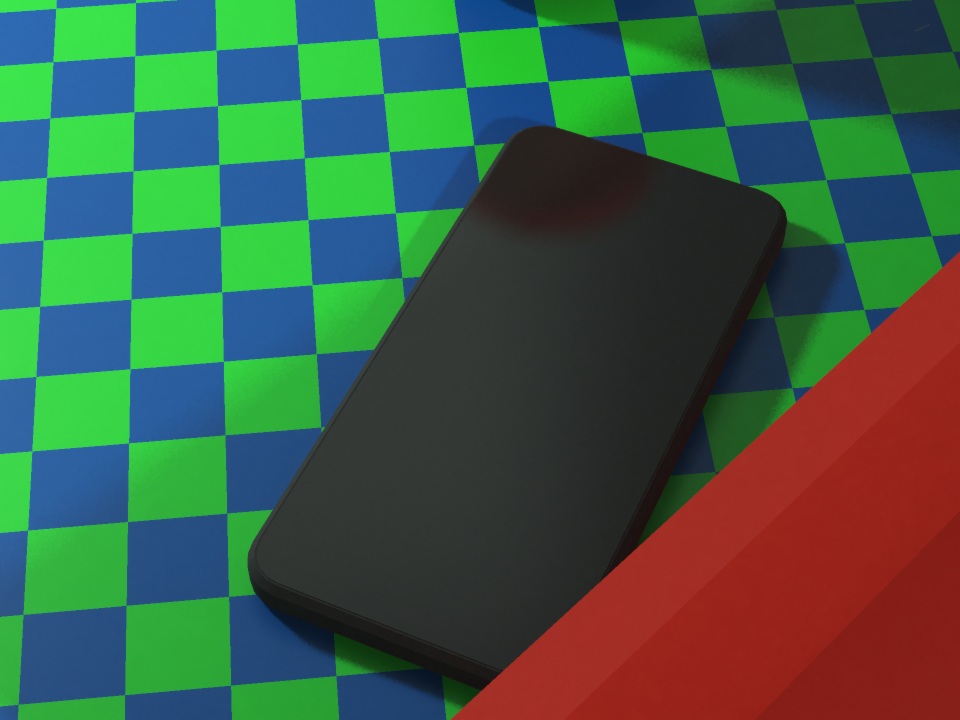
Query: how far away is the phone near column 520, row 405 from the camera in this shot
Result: 16.4 in
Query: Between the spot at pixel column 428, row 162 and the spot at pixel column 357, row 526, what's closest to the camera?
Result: the spot at pixel column 357, row 526
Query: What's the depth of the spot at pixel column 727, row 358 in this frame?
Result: 17.0 in
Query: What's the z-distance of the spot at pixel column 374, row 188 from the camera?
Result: 18.4 in
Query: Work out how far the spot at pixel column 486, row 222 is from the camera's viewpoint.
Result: 17.7 in
